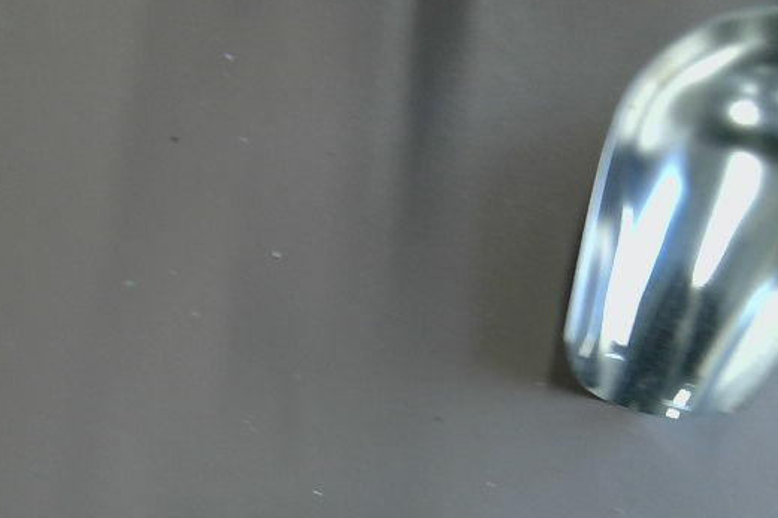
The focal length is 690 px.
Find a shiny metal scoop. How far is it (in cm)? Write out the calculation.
Position in the image: (692, 291)
Edge pixels: (689, 33), (689, 412)
Size in pixels = 412 − 33 = 379 px
Physical size ≈ 13.7 cm
Depth = focal length × physical size / size in pixels = 690 × 13.7 / 379 = 24.9 cm
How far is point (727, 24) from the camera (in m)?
0.243
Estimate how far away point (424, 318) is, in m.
0.285
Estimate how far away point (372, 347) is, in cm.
28.5
